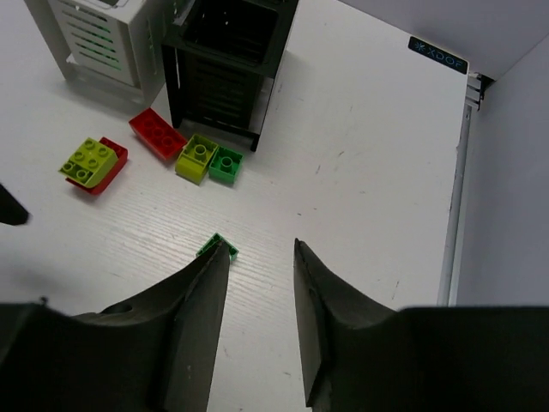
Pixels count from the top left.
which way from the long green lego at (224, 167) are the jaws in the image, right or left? Right.
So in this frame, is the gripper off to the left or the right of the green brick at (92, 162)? Right.
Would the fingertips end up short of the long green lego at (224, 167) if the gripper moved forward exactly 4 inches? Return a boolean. True
